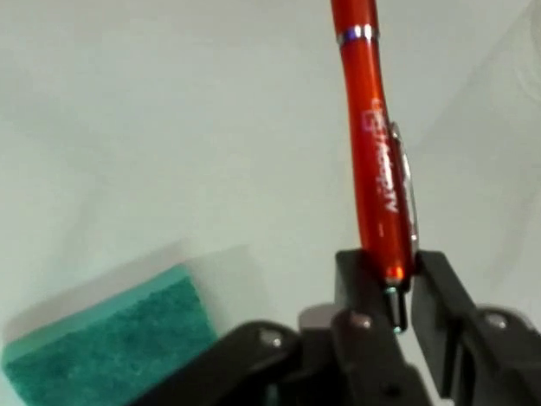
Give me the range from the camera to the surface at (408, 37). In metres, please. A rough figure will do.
0.30

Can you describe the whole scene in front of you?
My black gripper is holding a shiny red pen with a silver clip and pale lettering. Below it is a plain, pale surface, with a green sponge lying at the lower left.

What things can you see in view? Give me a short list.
A red pen and a green sponge.

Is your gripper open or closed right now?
Closed on the pen.

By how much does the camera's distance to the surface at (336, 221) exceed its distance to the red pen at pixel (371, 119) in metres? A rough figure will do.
0.14

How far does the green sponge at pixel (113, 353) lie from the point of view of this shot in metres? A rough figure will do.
0.27

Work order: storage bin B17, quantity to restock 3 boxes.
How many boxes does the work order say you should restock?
The work order says to restock 3 boxes.

